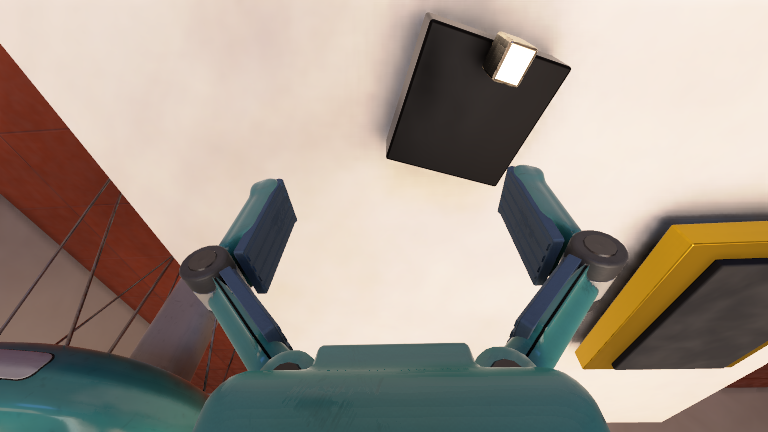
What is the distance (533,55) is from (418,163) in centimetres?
9.5

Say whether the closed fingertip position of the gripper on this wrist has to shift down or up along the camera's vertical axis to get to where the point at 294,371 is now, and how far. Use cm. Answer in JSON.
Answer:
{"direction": "down", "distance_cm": 4.0}

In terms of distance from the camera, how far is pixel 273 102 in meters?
0.220

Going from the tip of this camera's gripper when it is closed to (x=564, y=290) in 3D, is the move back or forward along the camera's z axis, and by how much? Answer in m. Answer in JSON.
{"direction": "back", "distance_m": 0.058}

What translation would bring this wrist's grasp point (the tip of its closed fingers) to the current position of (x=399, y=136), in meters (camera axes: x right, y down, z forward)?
(0.006, -0.045, 0.068)

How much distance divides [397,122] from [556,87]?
100 millimetres

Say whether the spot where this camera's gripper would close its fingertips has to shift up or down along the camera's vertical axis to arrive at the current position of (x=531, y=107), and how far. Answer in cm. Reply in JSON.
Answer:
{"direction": "up", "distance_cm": 5.9}

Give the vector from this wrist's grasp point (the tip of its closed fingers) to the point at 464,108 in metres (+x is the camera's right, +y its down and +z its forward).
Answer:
(0.047, -0.059, 0.055)

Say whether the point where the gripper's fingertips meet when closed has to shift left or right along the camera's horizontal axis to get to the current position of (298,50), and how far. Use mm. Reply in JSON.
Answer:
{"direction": "left", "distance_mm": 62}

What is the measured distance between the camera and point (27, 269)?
4.481ft

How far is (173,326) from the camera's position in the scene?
0.786 metres

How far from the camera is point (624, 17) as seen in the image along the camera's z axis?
0.599 ft

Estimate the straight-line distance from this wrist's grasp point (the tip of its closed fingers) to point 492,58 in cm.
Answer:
9.6

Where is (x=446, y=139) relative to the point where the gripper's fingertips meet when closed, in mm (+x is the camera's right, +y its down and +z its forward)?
(39, -43, 69)

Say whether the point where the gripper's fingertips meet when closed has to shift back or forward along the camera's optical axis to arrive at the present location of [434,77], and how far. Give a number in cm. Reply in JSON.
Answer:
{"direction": "forward", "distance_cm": 4.3}

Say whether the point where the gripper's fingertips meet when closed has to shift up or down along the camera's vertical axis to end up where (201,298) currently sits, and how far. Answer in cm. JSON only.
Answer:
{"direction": "down", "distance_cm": 3.7}

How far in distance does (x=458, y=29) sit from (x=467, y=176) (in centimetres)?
9.8

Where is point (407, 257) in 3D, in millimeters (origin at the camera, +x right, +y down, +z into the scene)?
(26, 47, 332)

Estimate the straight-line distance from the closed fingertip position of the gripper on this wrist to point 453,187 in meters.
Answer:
0.145

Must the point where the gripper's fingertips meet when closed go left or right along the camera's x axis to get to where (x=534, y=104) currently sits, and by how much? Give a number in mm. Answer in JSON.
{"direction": "right", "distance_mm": 91}
